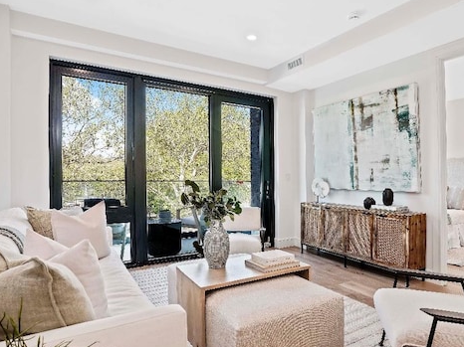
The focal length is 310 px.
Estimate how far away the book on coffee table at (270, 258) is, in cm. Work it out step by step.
Endpoints: (251, 260), (293, 254)
Physical size: about 32.9 cm
Apparent size = sqrt((293 - 251)^2 + (260 - 254)^2) = 42 px
Depth = focal length * physical size / apparent size = 310 * 32.9 / 42 = 242.8 cm
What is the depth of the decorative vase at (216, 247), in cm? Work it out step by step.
Endpoints: (216, 220), (216, 269)
Physical size: about 37.1 cm
Apparent size = 269 - 220 = 49 px
Depth = focal length * physical size / apparent size = 310 * 37.1 / 49 = 234.7 cm
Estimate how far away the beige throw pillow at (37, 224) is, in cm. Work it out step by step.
Endpoints: (48, 209), (48, 238)
Physical size: about 23.0 cm
Apparent size = 238 - 209 = 29 px
Depth = focal length * physical size / apparent size = 310 * 23.0 / 29 = 245.9 cm
